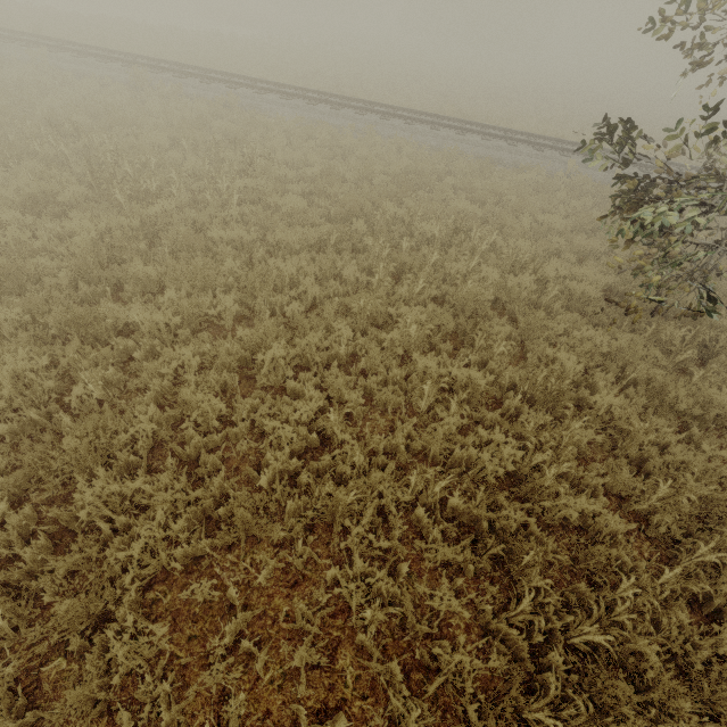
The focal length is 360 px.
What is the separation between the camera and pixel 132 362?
203 inches

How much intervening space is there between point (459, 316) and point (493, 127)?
46.1 ft

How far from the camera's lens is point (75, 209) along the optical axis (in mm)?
7539

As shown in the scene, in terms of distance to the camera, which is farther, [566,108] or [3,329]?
[566,108]

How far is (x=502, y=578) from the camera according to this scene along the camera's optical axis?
140 inches

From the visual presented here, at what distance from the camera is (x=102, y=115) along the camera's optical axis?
12.3 metres

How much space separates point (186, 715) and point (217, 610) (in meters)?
0.70

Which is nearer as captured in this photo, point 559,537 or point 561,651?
point 561,651

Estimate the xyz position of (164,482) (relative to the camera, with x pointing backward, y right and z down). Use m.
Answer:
(-3.83, -2.09, 1.25)

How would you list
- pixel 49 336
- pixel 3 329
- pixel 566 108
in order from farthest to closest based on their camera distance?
pixel 566 108 > pixel 49 336 > pixel 3 329

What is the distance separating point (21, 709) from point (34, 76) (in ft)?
66.0

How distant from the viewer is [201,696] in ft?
9.80

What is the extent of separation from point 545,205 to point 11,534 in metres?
14.1

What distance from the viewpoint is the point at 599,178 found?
45.7 ft

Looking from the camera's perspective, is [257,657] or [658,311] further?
[658,311]

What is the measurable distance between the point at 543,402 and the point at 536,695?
3635 millimetres

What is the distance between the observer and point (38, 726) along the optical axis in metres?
2.76

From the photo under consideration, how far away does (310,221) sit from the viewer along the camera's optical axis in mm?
8621

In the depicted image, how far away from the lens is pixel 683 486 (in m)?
4.31

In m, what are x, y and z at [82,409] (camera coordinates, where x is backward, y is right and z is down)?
(-4.57, -3.52, 0.57)

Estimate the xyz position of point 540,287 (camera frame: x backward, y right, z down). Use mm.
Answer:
(-7972, 3890, -1672)

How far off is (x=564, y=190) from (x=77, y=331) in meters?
13.6

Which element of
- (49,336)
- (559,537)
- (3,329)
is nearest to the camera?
(559,537)
